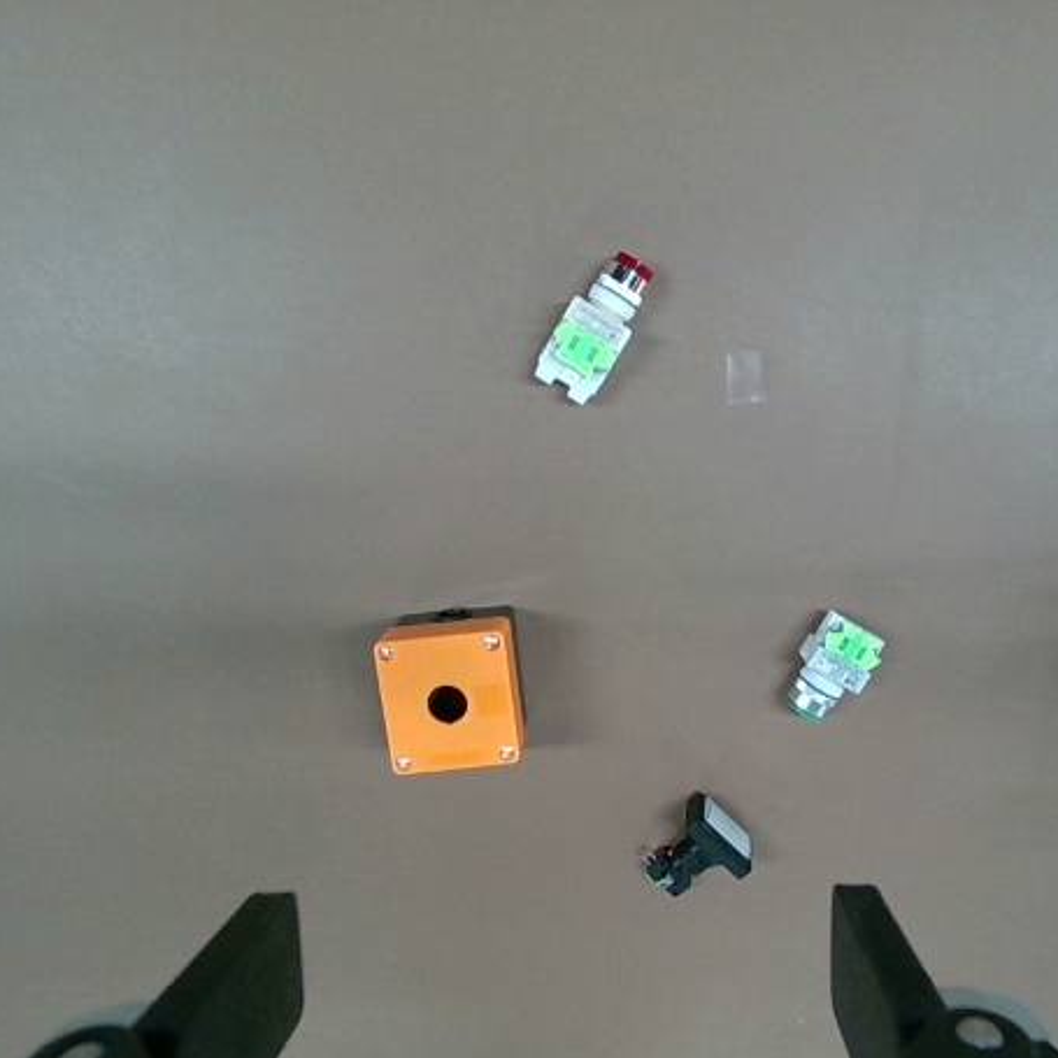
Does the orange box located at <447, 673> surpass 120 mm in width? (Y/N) N
